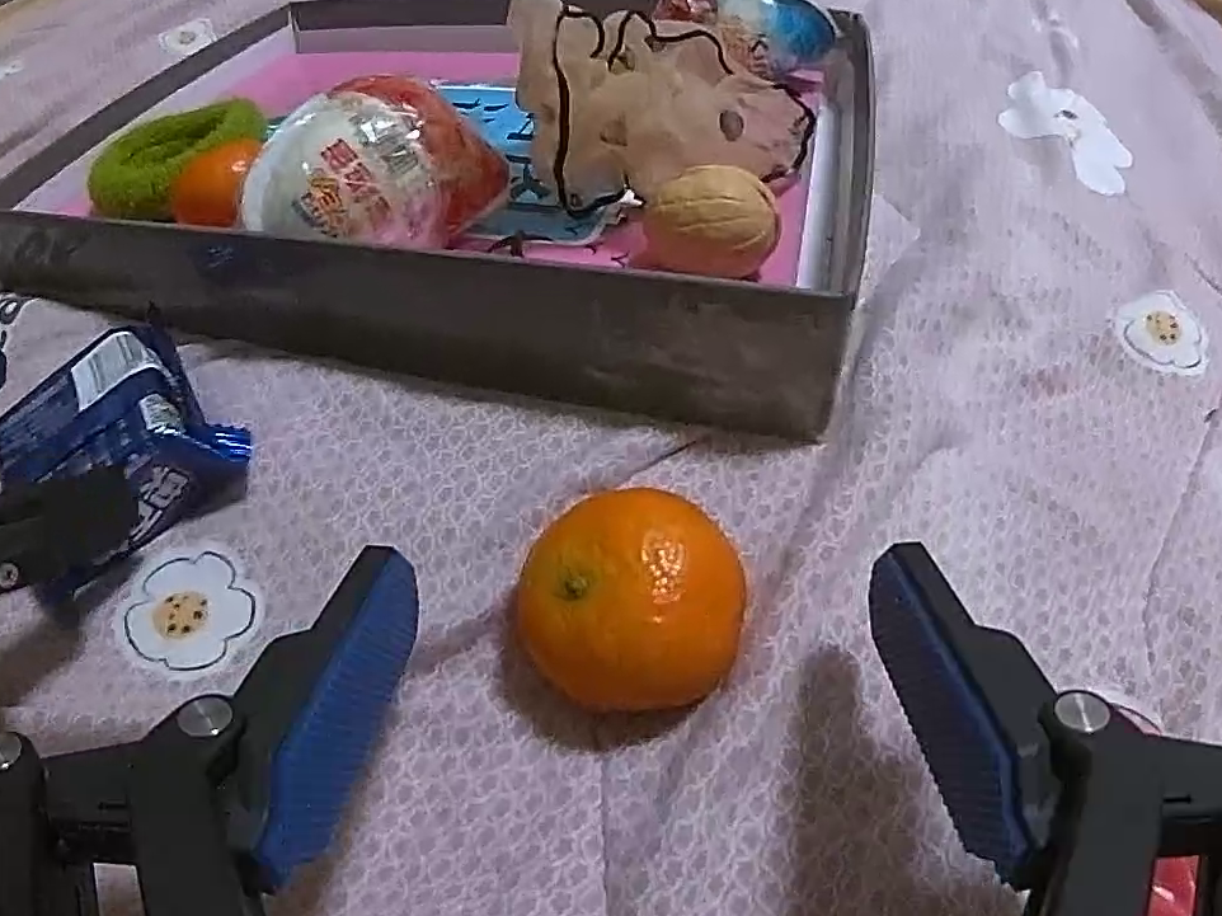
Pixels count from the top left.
please estimate depth for the loose orange at (633, 597)
Answer in a sentence. Measured from the camera, the loose orange at (633, 597) is 0.115 metres away.
Can the hand, opened 0.02 metres, get around the loose orange at (633, 597)? Return a boolean. false
Could you estimate how far the bedspread at (1103, 480) is from the camera? Answer in a sentence. The distance from the camera to the bedspread at (1103, 480) is 0.160 metres.
How far does the camera sit from the grey box at (531, 328)? Answer in a sentence. The depth of the grey box at (531, 328) is 0.169 metres.
